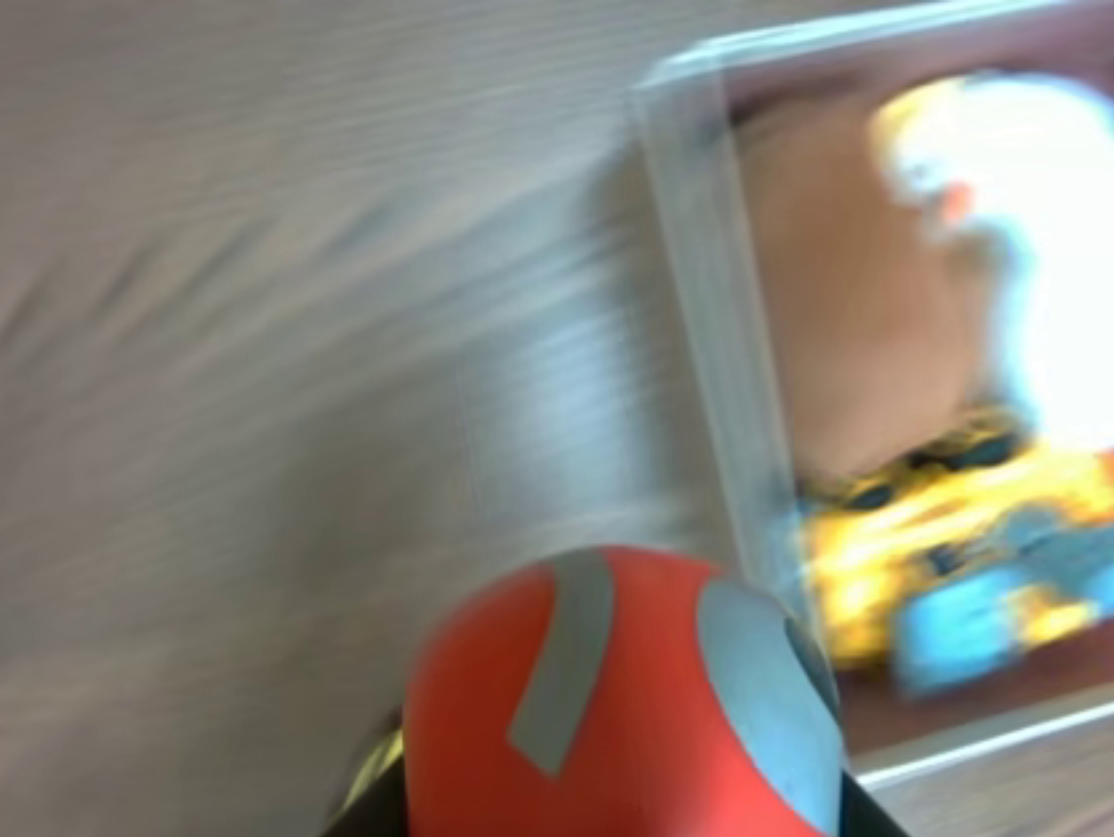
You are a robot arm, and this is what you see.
The brown plush measures six centimetres across.
Checking the brown plush against the red ball, the farther from the camera turns out to be the brown plush.
The span of the brown plush along its longest direction is ten centimetres.
